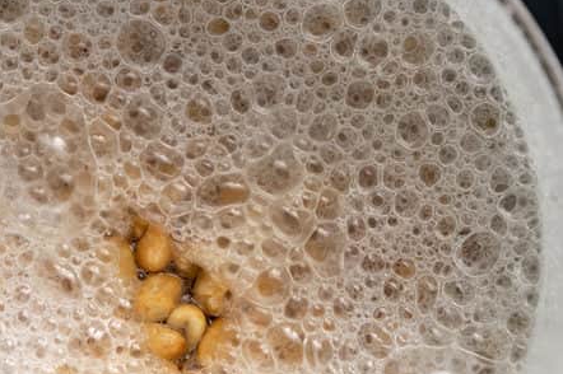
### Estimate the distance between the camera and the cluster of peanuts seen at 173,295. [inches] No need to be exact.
18

